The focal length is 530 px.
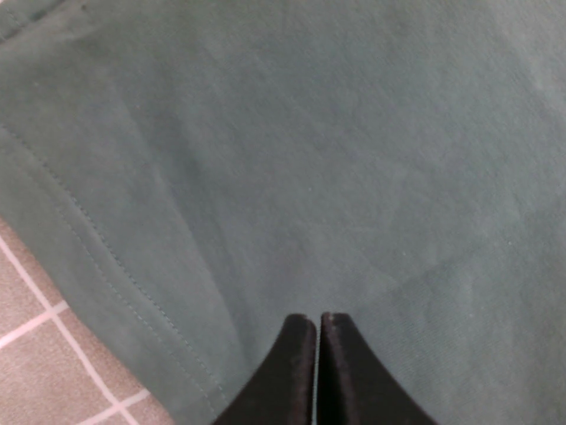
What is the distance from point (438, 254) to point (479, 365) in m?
0.04

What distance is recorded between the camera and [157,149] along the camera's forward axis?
0.547 feet

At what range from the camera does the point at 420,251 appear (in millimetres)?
163

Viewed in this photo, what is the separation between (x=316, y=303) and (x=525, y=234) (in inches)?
2.65

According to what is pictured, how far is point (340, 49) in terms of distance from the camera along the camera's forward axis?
15.3cm

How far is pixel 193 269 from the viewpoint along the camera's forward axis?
0.572 feet

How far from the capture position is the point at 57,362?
189mm

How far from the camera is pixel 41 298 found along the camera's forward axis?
0.18 m

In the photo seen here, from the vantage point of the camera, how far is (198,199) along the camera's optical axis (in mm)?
169

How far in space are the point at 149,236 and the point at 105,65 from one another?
5.3 cm

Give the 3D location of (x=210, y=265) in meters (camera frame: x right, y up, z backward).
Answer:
(-0.023, -0.017, -0.173)

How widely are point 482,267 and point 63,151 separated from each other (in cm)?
13.5

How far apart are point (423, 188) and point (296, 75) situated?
5.0 centimetres

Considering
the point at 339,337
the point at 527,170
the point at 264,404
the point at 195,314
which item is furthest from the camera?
the point at 195,314

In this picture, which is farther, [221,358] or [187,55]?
[221,358]

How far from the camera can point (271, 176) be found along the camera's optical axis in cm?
16.4

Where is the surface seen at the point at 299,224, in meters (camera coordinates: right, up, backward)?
(0.005, -0.004, -0.166)

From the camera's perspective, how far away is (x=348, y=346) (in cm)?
9.6

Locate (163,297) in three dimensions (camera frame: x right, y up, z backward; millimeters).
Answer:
(-39, -28, -177)

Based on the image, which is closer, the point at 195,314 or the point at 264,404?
the point at 264,404

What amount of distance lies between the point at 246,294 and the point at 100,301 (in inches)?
1.90

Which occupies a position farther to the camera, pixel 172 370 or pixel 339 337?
pixel 172 370

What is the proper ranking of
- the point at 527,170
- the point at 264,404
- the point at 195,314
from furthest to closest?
the point at 195,314, the point at 527,170, the point at 264,404
